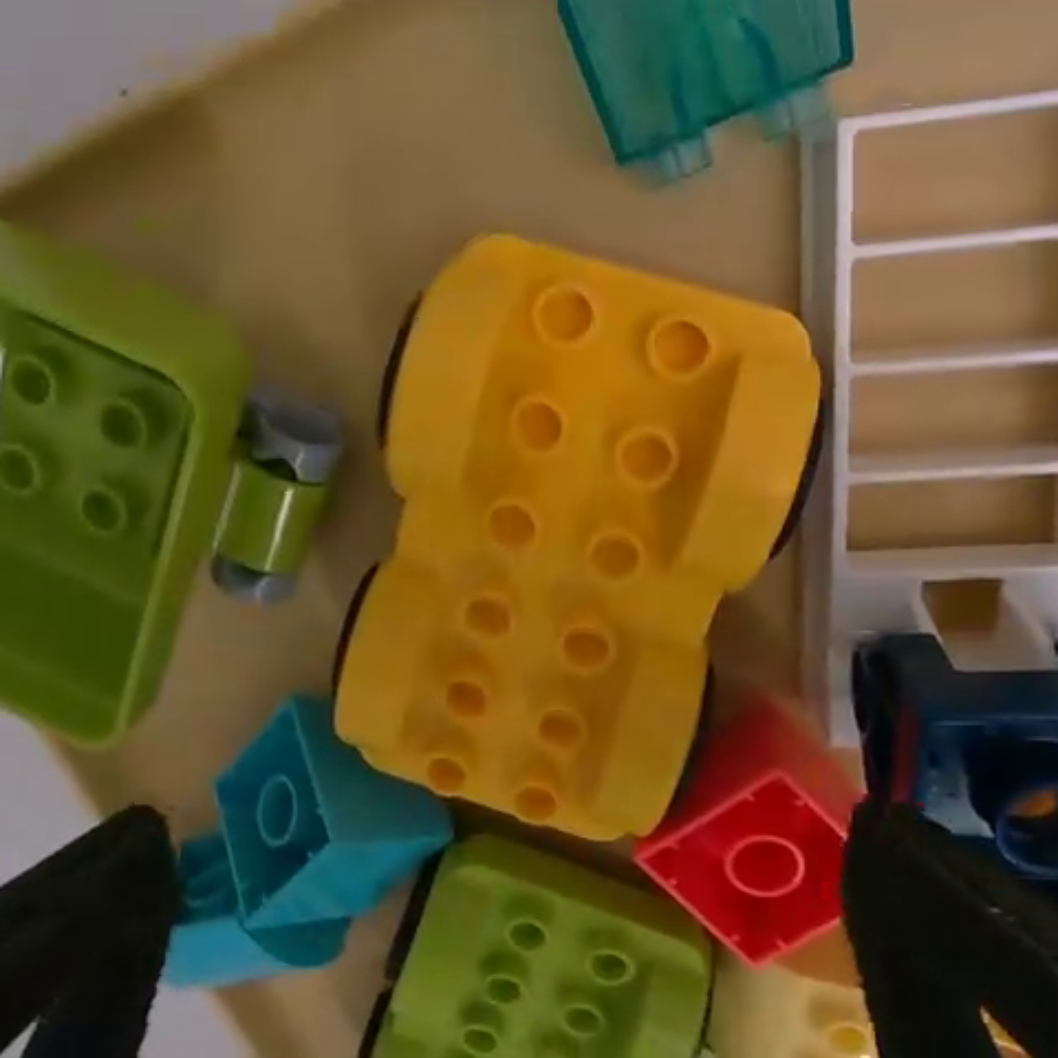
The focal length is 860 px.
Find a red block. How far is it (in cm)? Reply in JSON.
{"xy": [752, 832], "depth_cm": 14.1}
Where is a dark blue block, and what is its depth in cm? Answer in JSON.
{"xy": [1048, 772], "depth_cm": 10.1}
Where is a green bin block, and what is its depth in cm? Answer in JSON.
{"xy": [3, 463], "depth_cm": 13.7}
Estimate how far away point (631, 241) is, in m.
0.136
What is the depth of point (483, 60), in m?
0.130
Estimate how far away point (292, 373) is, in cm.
15.6
